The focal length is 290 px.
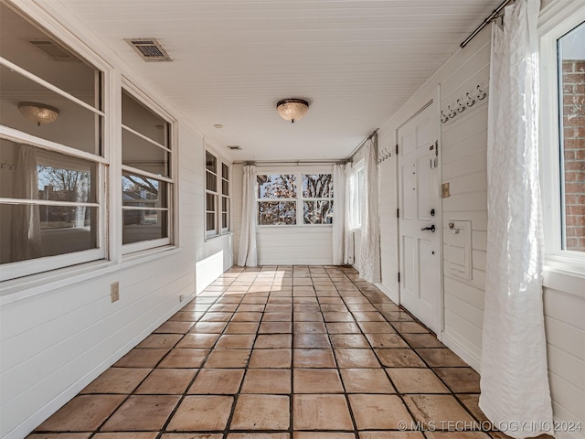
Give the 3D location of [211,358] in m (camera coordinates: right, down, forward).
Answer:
(-0.61, 1.05, 2.15)

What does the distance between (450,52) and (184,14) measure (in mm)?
1900

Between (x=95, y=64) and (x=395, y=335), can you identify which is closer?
(x=95, y=64)

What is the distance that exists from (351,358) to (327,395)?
1.64 feet

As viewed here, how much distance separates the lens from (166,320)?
293 cm

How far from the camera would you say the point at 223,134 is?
4.35m

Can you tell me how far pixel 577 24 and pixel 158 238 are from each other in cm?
340

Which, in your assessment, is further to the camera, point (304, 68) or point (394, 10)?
point (304, 68)

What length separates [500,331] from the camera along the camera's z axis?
56.7 inches

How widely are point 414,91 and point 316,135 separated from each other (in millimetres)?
1766

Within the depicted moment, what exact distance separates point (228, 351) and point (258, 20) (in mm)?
2346

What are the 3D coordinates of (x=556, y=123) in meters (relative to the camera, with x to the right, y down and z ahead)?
(1.34, -0.49, 1.45)

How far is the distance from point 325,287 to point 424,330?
174 centimetres

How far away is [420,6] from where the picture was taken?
5.49 feet

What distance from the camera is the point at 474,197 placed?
1.95 m

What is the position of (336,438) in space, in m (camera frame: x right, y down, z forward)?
(0.21, 1.06, 1.39)

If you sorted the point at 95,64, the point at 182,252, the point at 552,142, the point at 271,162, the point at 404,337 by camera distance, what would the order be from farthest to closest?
the point at 271,162 → the point at 182,252 → the point at 404,337 → the point at 95,64 → the point at 552,142

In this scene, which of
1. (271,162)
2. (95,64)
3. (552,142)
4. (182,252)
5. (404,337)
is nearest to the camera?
(552,142)

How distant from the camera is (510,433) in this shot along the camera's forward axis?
1.40m

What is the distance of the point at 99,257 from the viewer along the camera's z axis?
81.1 inches

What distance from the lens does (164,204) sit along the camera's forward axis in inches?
124

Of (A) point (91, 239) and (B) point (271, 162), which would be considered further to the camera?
(B) point (271, 162)

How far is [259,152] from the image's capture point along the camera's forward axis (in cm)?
548
